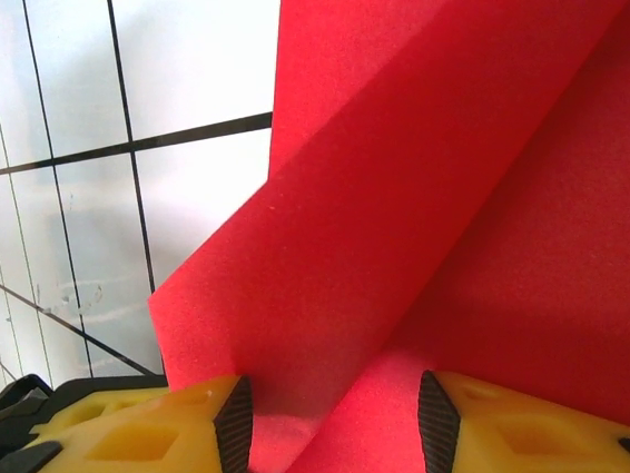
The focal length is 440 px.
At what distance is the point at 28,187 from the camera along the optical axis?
285 millimetres

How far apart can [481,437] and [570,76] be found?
0.180 feet

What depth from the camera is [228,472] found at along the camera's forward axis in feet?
0.266

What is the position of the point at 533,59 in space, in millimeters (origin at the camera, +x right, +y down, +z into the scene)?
(33, -27, 65)

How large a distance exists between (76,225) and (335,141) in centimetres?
19.8

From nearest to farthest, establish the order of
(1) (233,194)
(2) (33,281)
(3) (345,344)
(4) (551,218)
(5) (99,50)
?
(4) (551,218)
(3) (345,344)
(1) (233,194)
(5) (99,50)
(2) (33,281)

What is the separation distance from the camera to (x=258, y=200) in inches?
3.56

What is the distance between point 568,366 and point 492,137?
4.0 centimetres

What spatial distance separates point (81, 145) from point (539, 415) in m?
0.214

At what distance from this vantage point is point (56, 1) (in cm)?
19.8

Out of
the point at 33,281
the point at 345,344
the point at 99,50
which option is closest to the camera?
the point at 345,344

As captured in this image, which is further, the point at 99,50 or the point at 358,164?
the point at 99,50

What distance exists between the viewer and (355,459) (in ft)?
0.350

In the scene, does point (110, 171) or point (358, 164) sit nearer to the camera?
point (358, 164)

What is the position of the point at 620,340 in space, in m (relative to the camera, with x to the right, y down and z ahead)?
(0.046, 0.016, 0.065)

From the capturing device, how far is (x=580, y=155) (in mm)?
64

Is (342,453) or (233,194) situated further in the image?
(233,194)

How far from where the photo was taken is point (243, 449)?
9.2cm

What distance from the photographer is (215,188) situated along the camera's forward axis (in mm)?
137

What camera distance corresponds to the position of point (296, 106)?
0.099 meters

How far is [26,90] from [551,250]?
0.286 metres

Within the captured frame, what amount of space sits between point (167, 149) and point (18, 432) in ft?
0.320

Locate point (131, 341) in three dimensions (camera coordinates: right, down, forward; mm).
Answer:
(-86, 49, 208)
